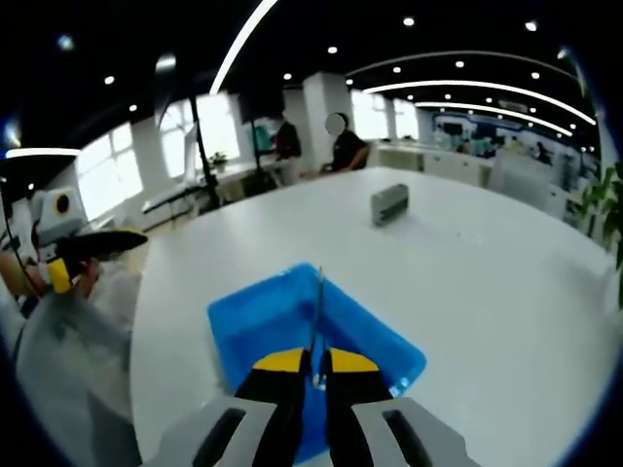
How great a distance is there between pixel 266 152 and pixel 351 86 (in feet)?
12.430

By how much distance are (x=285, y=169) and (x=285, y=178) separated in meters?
0.103

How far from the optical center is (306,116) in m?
3.710

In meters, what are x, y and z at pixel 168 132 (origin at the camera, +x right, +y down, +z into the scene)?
(-2.609, -2.093, 2.574)

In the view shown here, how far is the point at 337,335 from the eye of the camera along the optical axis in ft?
0.642

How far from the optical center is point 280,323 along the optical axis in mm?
221

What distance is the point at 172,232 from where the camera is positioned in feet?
1.886

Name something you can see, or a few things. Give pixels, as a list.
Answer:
- tweezers (318, 311)

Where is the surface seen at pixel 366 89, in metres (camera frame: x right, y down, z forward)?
(1.269, -3.872, 3.791)

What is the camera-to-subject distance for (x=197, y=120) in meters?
0.655

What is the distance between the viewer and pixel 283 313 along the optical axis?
0.761 ft

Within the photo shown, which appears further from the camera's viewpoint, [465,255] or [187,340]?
[465,255]

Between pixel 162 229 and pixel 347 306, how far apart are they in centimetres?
389.8

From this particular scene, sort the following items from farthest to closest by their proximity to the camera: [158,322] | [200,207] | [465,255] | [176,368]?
[200,207]
[465,255]
[158,322]
[176,368]

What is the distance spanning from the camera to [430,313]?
0.204 metres

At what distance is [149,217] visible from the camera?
115.85 inches

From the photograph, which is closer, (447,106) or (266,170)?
(266,170)

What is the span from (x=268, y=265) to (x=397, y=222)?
283 millimetres
